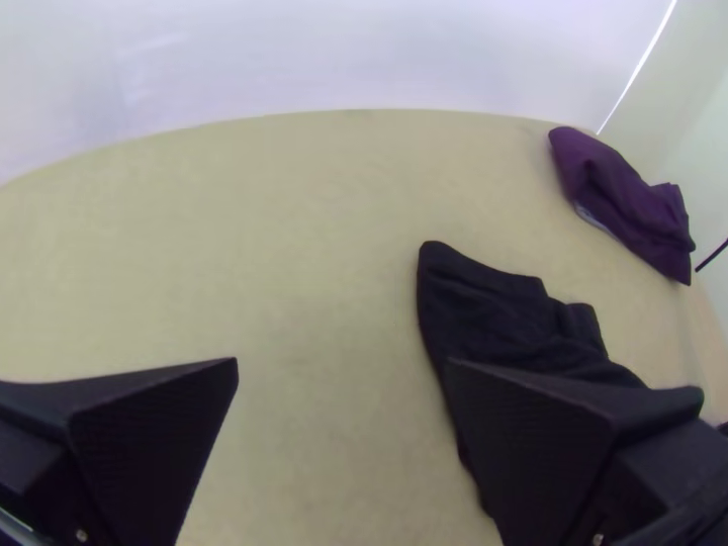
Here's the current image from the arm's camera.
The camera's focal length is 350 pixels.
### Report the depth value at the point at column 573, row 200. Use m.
Estimated at 0.428 m.

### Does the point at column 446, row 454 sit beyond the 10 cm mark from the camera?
yes

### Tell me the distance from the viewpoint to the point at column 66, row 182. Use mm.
281 mm.

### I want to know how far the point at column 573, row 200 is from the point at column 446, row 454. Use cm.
~39.0 cm

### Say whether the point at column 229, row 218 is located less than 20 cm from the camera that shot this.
no

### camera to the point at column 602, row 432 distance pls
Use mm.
Roughly 44 mm.

